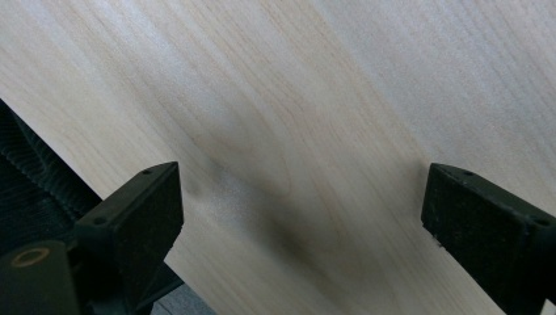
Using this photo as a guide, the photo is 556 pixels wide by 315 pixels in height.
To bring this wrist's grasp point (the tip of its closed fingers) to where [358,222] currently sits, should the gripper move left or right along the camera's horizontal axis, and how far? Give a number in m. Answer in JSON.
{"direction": "right", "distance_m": 0.023}

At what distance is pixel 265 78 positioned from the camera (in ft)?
0.323

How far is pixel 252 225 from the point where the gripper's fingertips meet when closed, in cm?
2.8

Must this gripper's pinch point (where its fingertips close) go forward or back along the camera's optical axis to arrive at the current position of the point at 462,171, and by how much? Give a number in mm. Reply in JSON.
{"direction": "back", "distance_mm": 35}

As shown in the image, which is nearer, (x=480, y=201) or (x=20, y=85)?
(x=480, y=201)

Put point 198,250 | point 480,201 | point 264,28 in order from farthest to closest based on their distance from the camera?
point 198,250 → point 264,28 → point 480,201

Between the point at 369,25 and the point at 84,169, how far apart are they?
120 mm

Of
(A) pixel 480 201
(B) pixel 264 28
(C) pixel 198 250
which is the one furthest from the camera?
(C) pixel 198 250

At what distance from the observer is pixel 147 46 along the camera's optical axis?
99mm

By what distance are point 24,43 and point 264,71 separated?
3.47 inches

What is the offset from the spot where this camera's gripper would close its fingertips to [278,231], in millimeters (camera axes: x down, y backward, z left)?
(23, -2, 8)

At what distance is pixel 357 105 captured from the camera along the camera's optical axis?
98 millimetres

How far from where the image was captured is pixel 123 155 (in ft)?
0.366

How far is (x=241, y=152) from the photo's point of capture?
10.7 centimetres

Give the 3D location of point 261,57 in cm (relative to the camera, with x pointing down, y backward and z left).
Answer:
(-3.4, -9.7, 0.5)

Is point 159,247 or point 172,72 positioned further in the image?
point 172,72

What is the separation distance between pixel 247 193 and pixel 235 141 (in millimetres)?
21

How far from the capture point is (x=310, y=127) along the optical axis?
0.102 metres

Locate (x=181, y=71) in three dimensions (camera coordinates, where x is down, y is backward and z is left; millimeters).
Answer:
(-30, -100, 34)

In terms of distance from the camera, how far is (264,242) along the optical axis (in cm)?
11.7

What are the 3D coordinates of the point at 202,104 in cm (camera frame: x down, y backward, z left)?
(-1.9, -10.3, 2.7)

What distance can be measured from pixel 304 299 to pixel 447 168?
81 millimetres

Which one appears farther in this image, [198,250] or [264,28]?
[198,250]

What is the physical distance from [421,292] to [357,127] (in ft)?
0.245

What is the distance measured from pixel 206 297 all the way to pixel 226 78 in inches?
3.76

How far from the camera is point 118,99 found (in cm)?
10.5

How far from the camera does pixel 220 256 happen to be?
12.0 cm
